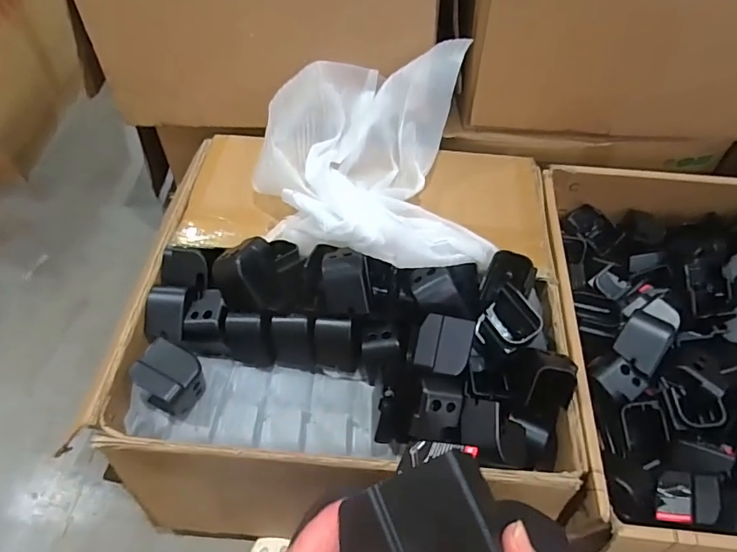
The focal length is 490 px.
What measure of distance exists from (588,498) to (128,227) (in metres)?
1.060

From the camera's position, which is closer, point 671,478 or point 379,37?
point 671,478

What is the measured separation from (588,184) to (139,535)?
37.48 inches

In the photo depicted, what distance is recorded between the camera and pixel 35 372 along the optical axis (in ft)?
3.090

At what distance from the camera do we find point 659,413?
66.1 cm

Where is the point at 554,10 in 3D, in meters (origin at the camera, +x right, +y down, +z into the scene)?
(0.272, -0.390, 0.718)

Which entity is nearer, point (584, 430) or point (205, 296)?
point (584, 430)

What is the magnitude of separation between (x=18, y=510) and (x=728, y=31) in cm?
129.6

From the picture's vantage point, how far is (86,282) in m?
1.032

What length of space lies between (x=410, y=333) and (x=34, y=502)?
0.649 meters

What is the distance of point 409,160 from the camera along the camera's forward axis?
0.773m

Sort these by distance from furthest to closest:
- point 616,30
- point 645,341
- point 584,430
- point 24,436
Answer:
point 24,436
point 616,30
point 645,341
point 584,430

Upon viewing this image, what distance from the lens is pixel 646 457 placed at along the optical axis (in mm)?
666

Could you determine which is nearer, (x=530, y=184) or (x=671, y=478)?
(x=671, y=478)

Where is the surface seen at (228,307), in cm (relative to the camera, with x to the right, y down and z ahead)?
(-19.5, 4.3, 67.9)

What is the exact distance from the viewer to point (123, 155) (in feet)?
4.185

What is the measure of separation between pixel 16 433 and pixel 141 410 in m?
0.428

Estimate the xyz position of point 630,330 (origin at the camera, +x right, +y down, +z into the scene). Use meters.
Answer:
(0.347, 0.072, 0.648)

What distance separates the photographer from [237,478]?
66.5cm

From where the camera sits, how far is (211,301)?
0.683m

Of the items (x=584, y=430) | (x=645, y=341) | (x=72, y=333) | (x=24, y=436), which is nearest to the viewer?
(x=584, y=430)

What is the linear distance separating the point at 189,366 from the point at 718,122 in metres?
0.953

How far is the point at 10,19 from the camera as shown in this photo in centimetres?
114.2
